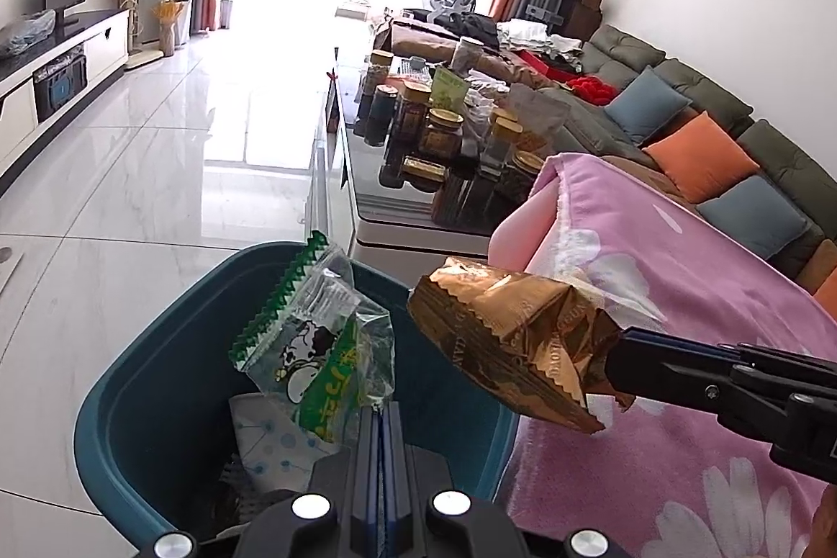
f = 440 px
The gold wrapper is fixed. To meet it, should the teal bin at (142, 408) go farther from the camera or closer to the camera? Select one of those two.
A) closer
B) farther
A
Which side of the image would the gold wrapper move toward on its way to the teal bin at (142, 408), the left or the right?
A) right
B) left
B
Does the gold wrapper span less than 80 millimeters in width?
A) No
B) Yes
B
